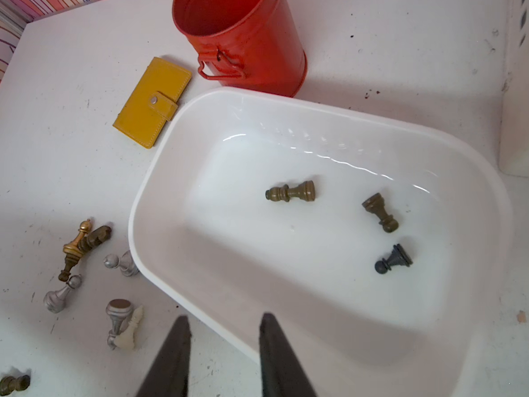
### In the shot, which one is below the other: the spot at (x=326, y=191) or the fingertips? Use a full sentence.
In the shot, the fingertips are below the spot at (x=326, y=191).

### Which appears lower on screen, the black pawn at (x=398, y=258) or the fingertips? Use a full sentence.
The fingertips are lower in the photo.

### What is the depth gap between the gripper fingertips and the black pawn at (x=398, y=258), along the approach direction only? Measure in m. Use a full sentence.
Ignoring sideways offset, the black pawn at (x=398, y=258) is ahead of the fingertips along the gripper's axis by 0.106 metres.

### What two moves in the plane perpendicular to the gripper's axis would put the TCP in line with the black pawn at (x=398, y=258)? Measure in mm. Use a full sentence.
Aligning the claw with the black pawn at (x=398, y=258) in the tool frame takes 125 millimetres to the right and 73 millimetres down.

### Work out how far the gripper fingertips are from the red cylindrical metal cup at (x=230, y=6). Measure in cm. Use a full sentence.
Measured at the fingertips, my distance to the red cylindrical metal cup at (x=230, y=6) is 28.6 centimetres.

